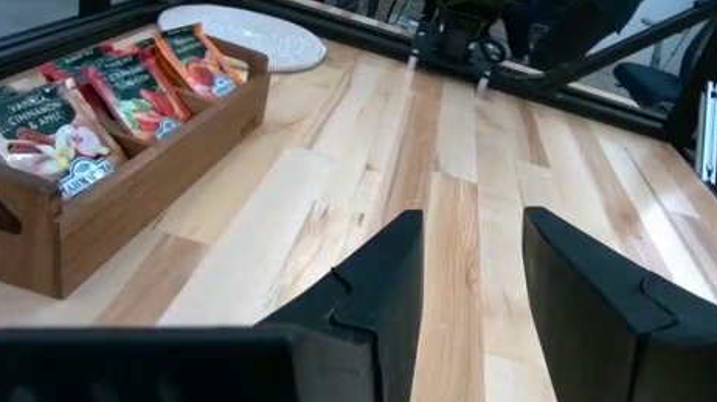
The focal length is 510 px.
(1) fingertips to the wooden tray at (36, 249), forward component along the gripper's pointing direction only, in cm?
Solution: About 10.8cm
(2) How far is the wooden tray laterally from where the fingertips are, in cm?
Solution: Left: 19.8cm
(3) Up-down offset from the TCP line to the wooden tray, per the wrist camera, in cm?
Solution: Down: 7.1cm
